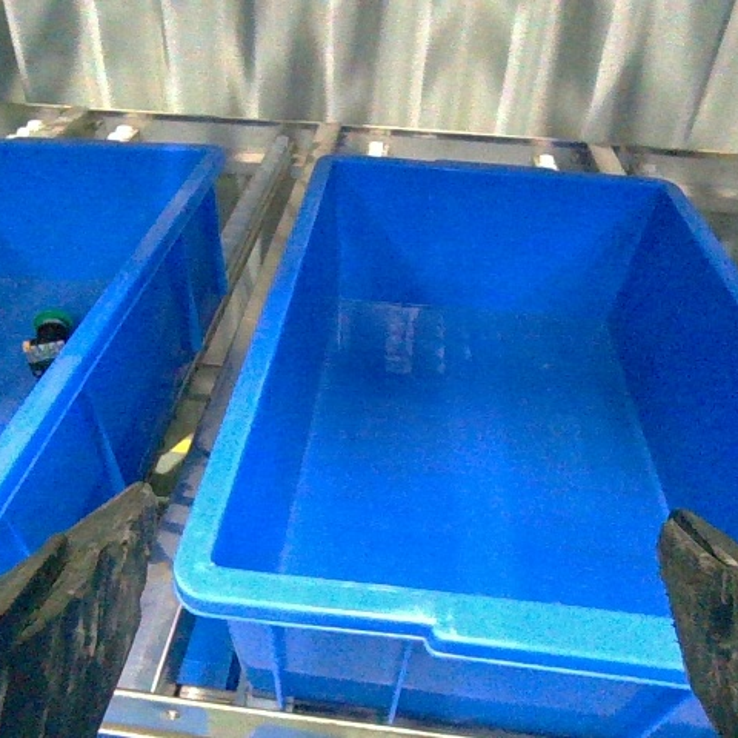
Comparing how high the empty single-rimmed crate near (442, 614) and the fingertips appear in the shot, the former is lower.
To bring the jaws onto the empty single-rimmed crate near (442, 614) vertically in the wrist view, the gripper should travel 0.143 m down.
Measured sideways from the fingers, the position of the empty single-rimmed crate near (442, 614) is 0.029 m right.
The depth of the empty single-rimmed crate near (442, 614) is 0.253 m.
